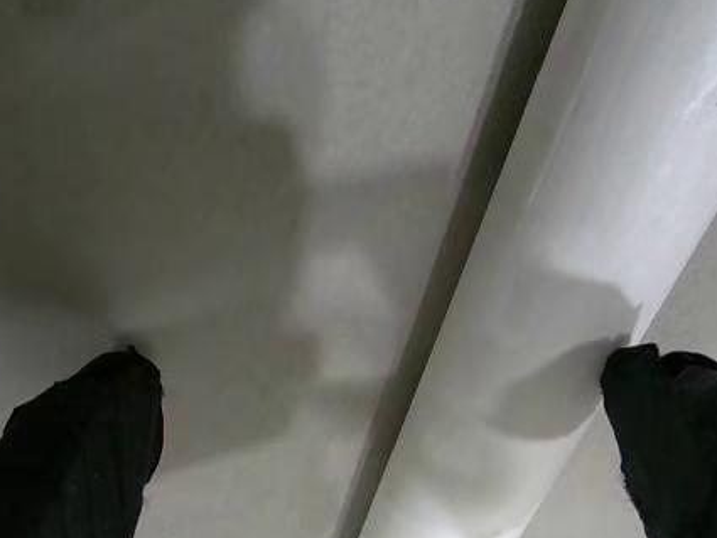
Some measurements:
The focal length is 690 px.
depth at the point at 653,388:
9 centimetres
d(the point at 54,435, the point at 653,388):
7 centimetres
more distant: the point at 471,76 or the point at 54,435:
The point at 471,76
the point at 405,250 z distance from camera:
11 centimetres
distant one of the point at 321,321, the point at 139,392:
The point at 321,321
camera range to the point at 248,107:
9 centimetres
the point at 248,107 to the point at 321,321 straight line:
4 centimetres
